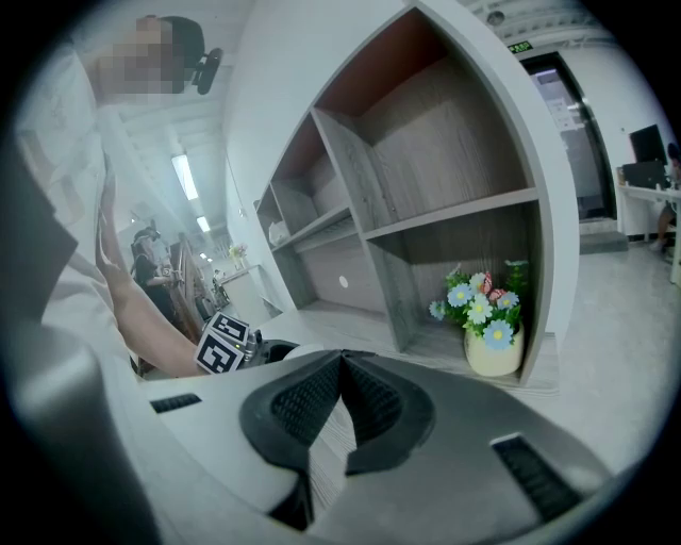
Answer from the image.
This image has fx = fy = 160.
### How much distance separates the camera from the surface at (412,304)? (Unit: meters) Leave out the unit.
0.372

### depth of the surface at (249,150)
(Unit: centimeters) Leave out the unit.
91.3

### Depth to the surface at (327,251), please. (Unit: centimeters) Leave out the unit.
63.6

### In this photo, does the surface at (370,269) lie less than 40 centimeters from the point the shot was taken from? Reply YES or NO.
YES

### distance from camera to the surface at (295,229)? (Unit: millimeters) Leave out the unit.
529

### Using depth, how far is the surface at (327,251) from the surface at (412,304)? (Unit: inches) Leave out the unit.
15.2

